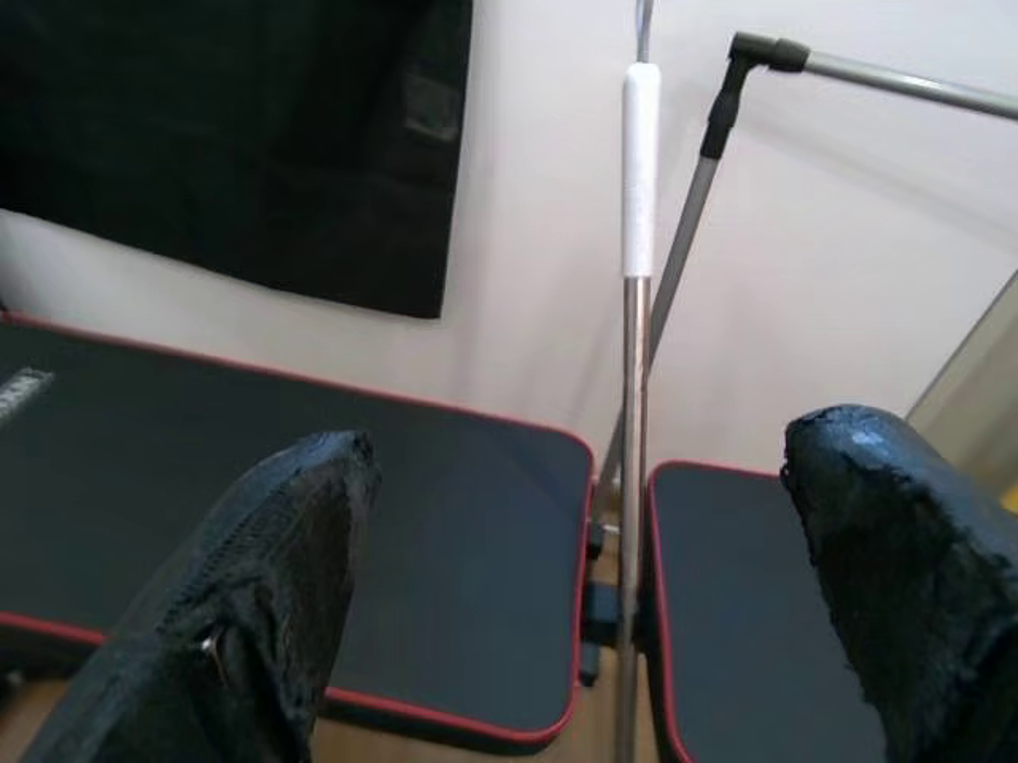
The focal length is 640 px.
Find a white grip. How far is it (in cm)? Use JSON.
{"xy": [641, 94], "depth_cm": 45.3}
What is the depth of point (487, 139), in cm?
79.2
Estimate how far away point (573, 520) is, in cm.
56.2
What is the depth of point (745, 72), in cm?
62.6
